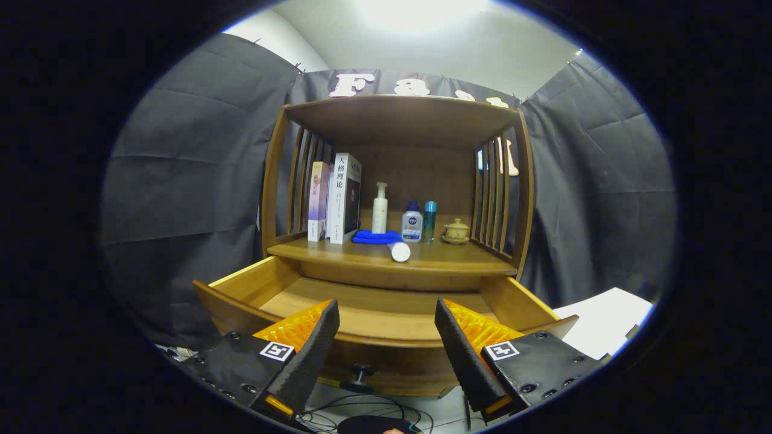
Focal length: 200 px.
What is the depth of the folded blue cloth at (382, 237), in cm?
53.5
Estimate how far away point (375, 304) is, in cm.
39.1
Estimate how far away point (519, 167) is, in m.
0.332
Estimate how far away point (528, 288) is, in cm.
89.3
